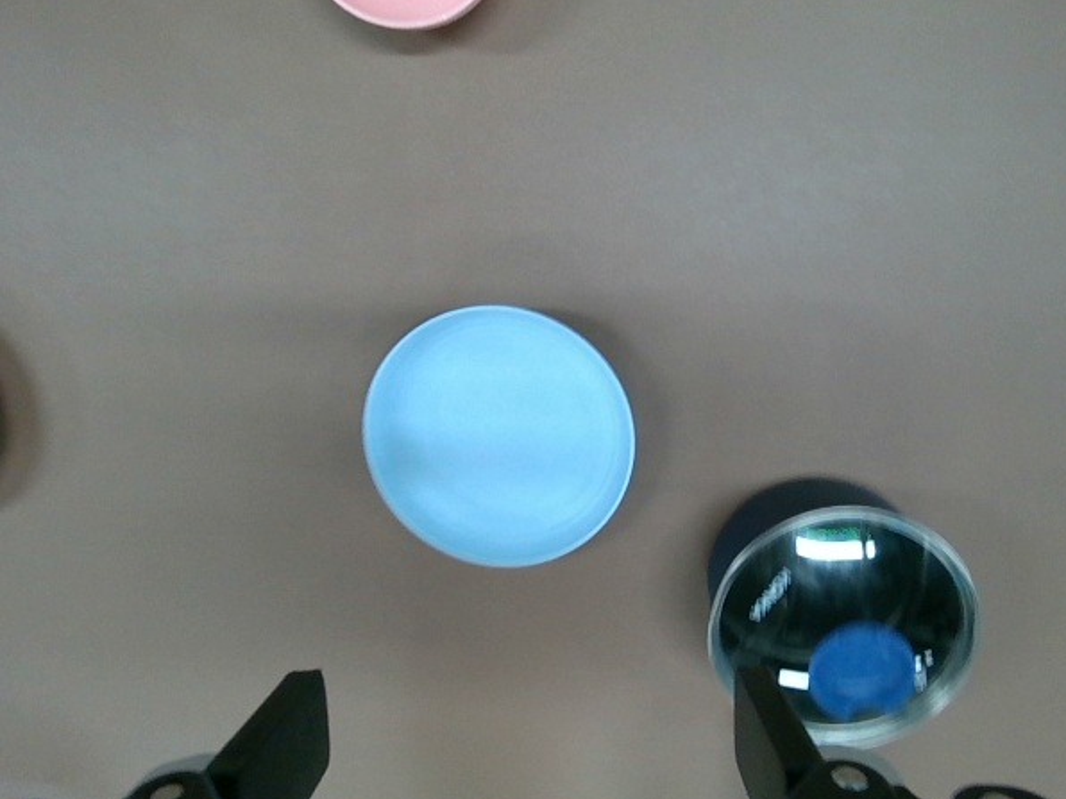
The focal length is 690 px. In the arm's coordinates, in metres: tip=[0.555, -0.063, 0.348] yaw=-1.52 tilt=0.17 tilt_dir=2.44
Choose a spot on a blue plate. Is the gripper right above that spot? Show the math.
Blue plate: at (498, 433)
Where the gripper would land: (611, 398)
Gap right in the image ~ -0.086 m
Gap up in the image ~ -0.030 m
Image right, in the arm's axes = (cos(yaw), sin(yaw)) = (cos(-1.52), sin(-1.52)) = (0.051, -0.999)
Image up, in the arm's axes = (-sin(yaw), cos(yaw)) = (0.999, 0.051)
Move = gap right * image right + gap up * image up = -0.086 * (0.051, -0.999) + (-0.030) * (0.999, 0.051) = (-0.034, 0.084) m
New position = tip + move = (0.555, -0.063) + (-0.034, 0.084) = (0.521, 0.021) m
Length of the move = sqrt((-0.034)**2 + 0.084**2) = 0.091 m
Lined up (within 0.02 m)? 0.091 >= 0.02, so no
